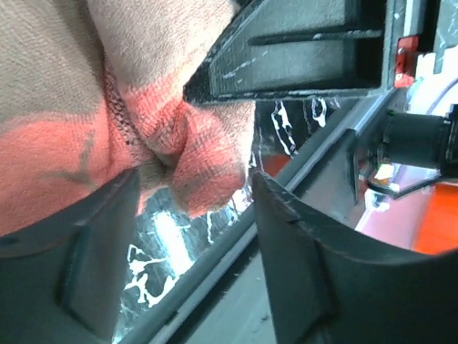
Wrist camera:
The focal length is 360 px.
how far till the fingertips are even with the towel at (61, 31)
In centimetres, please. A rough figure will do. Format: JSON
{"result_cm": 4}
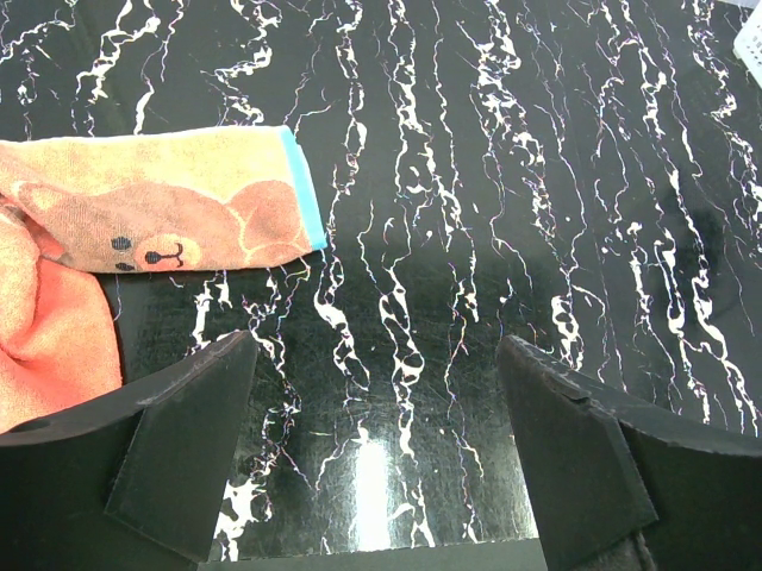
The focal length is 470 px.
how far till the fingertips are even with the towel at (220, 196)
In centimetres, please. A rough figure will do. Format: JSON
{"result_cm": 22}
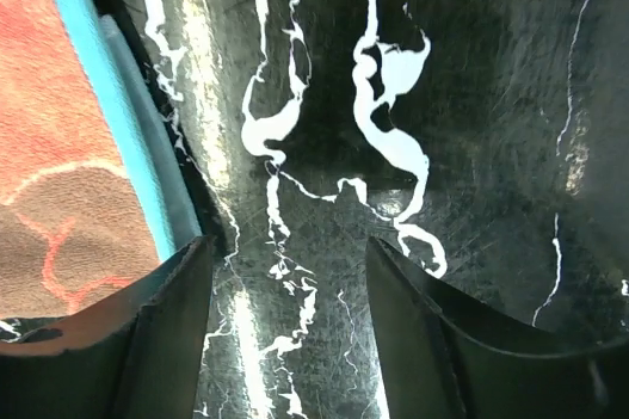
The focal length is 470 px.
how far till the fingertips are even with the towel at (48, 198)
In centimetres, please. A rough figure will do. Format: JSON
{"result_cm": 3}
